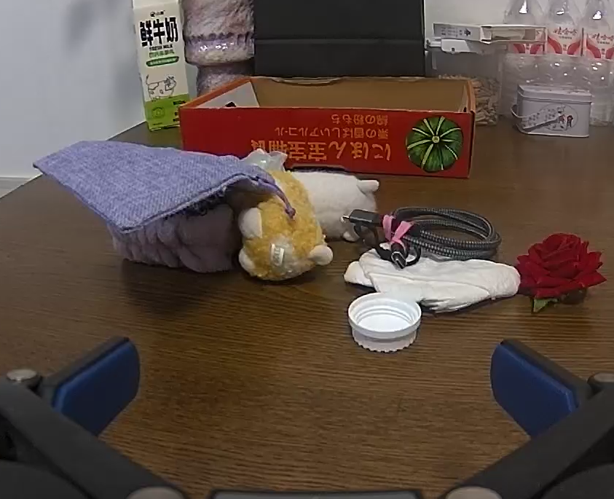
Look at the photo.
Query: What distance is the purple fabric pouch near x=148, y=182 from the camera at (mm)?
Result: Approximately 291 millimeters.
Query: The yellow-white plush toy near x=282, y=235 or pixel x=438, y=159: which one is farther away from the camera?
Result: Pixel x=438, y=159 is the farther one.
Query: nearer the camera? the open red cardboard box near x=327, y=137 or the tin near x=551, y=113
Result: That would be the open red cardboard box.
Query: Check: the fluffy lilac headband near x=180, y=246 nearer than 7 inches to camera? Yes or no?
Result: No
